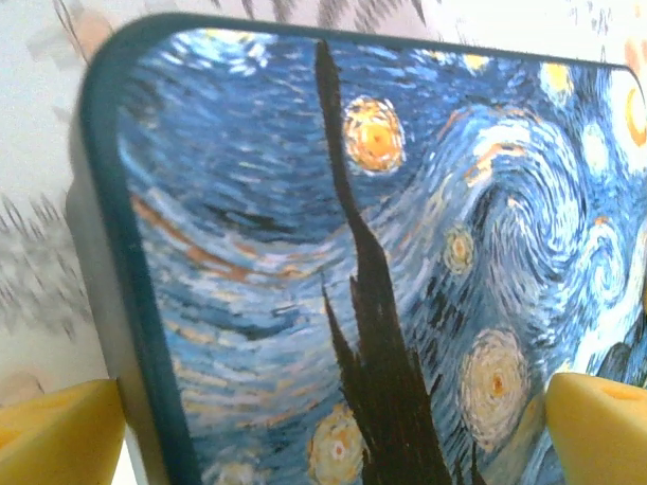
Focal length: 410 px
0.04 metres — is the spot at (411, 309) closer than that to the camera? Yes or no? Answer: no
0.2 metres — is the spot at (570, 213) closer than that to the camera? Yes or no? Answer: yes
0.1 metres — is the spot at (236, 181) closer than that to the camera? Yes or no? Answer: yes
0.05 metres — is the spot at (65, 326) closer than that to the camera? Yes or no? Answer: no
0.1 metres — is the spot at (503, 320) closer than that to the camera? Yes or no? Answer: yes
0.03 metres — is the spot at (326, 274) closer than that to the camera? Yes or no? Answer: no
